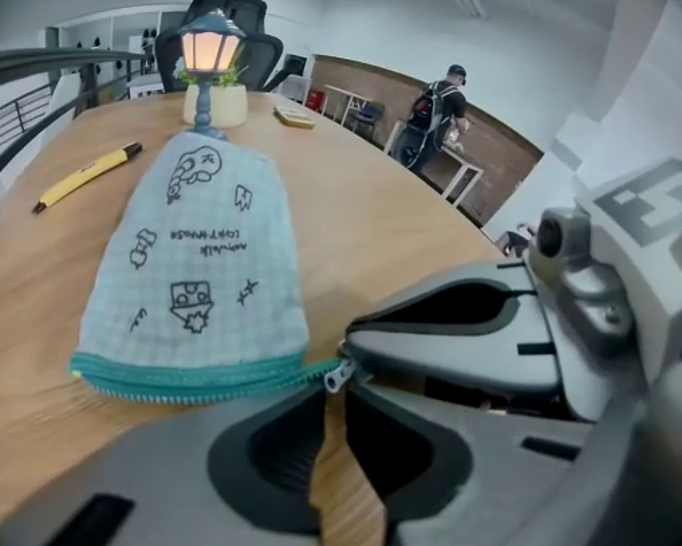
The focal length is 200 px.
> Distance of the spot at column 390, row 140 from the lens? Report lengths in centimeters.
270.6 cm
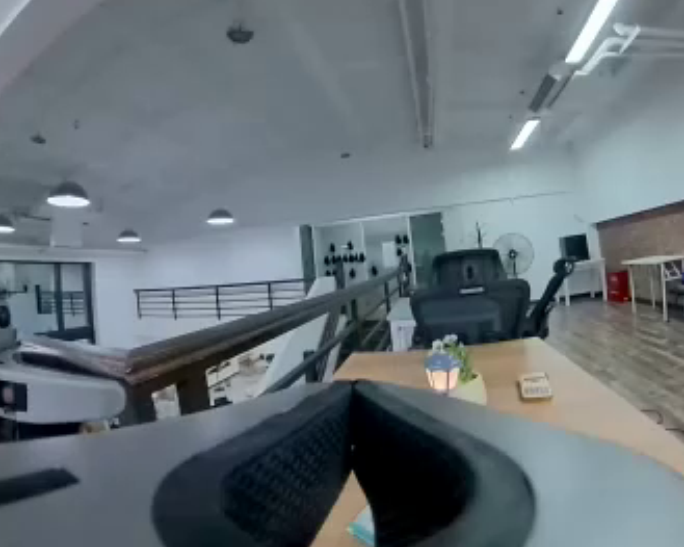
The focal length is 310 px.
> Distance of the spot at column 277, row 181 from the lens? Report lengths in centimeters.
542.6 cm
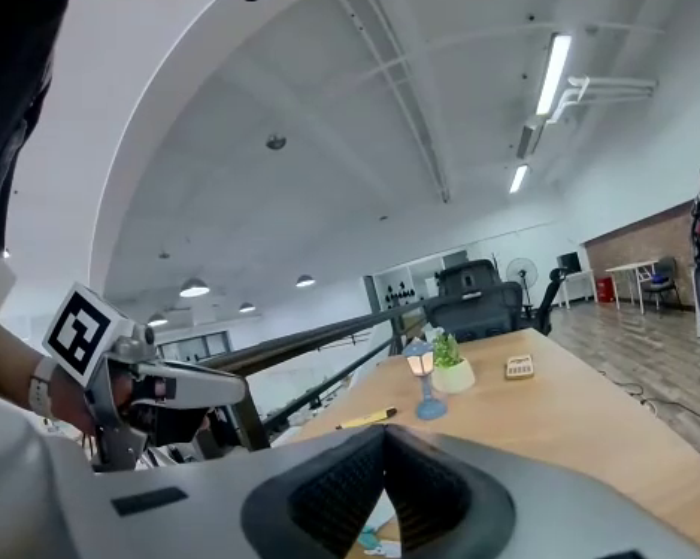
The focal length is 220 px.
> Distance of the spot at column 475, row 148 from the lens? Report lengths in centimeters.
335.4 cm
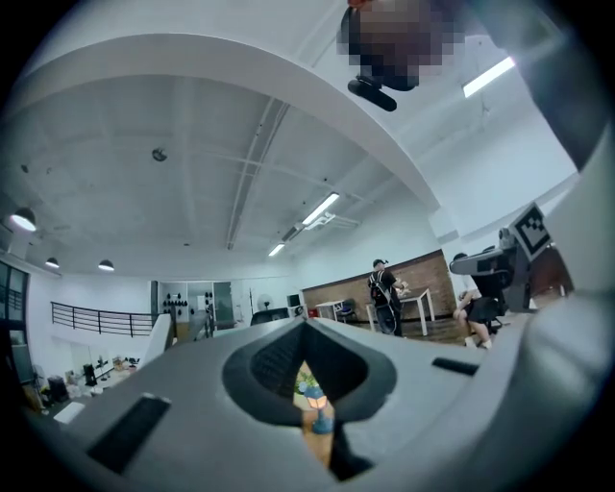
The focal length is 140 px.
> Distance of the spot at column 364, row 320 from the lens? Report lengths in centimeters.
362.5 cm
